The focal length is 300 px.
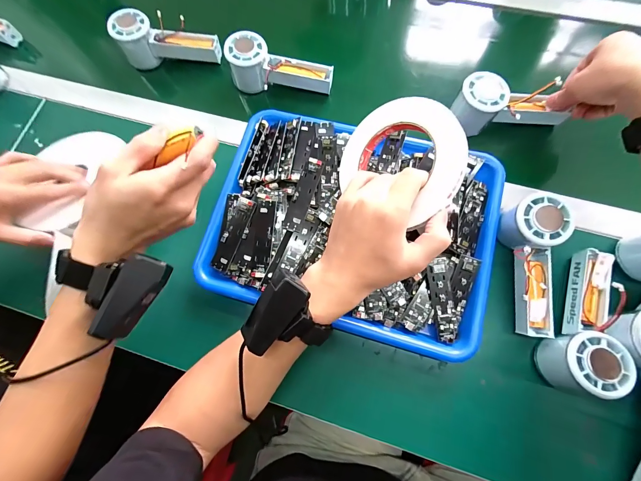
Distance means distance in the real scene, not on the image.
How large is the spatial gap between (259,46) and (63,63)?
162.7 centimetres

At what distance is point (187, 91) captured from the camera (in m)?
0.56

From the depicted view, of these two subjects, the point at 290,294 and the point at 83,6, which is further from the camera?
the point at 83,6

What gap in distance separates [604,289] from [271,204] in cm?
37.1

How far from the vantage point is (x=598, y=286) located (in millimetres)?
322

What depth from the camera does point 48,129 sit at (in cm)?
47.8

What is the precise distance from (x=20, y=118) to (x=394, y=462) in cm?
77.5

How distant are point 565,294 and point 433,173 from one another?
230 millimetres

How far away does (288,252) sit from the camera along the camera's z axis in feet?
1.16

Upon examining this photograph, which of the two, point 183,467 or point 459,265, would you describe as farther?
point 459,265

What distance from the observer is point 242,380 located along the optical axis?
272 millimetres

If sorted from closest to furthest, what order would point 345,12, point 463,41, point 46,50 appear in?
point 345,12, point 463,41, point 46,50

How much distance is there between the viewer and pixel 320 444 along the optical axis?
473 mm

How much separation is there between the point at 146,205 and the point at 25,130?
1.347ft

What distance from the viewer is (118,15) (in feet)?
1.44

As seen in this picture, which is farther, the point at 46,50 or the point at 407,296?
the point at 46,50

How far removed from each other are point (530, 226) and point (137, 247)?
38.8 cm

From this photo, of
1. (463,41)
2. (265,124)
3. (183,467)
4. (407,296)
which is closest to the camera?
(183,467)

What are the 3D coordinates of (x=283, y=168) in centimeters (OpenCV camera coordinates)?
(-4.6, -9.0, 37.6)

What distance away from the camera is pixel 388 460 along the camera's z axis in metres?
0.46

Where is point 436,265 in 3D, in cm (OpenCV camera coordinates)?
(12.8, 2.8, 33.5)

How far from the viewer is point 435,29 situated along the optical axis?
1006 mm

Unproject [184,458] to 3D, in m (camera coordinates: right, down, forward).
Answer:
(-0.114, 0.182, 0.253)
